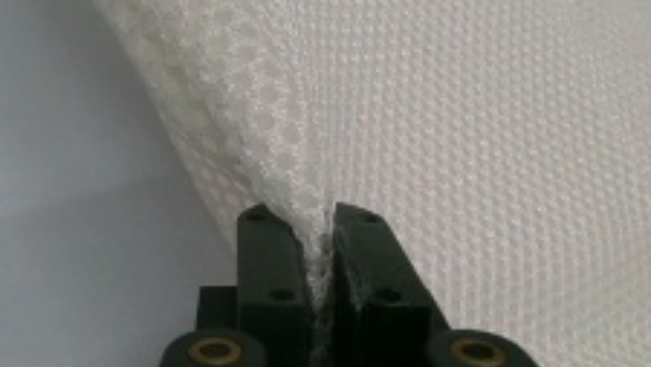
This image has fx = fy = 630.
Is the distance from the camera to the surface at (418, 99) smaller than the distance from the camera to the surface at (163, 76)?
no
Guess how far the surface at (371, 117) is from the lens. A rough figure will do. Tell me briefly.
The camera is separated from the surface at (371, 117) by 0.19m.
Where along the depth axis is the surface at (15, 47), counting from the camera? A rough figure will do. Tell me briefly.
The camera sees the surface at (15, 47) at a depth of 0.14m.
Could you tell me how far apart the surface at (163, 76) and the surface at (418, 99) really are? A rough figure will do. Tell me briefly.
The surface at (163, 76) and the surface at (418, 99) sit about 0.10m from each other.
How far does the camera sit from the surface at (169, 278)? A rough figure will do. Tell me briefly.
In camera coordinates, the surface at (169, 278) has a depth of 0.14m.
